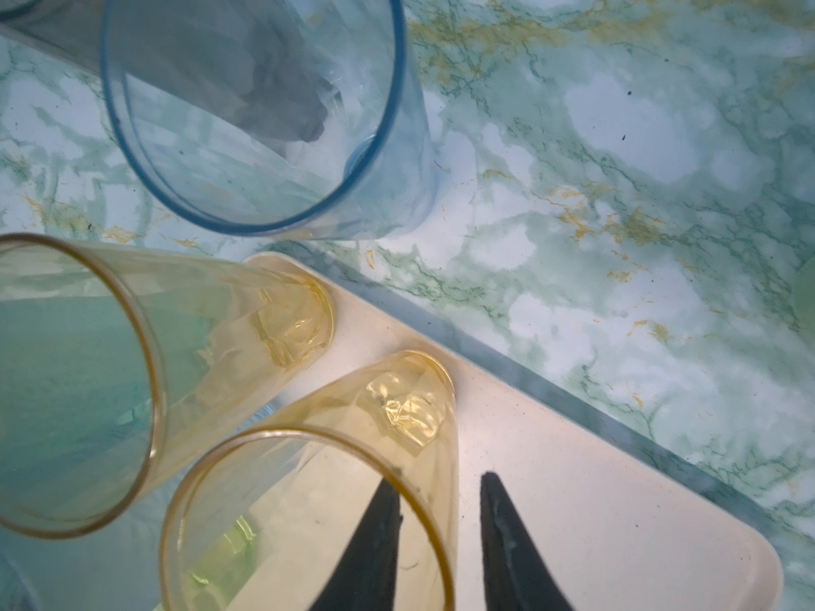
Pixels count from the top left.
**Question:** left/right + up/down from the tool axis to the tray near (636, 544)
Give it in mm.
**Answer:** Right by 130 millimetres, down by 139 millimetres

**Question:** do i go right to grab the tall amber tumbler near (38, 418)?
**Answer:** No

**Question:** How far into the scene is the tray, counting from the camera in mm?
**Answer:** 217 millimetres

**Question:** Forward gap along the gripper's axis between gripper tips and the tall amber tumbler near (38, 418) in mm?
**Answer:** 28 millimetres

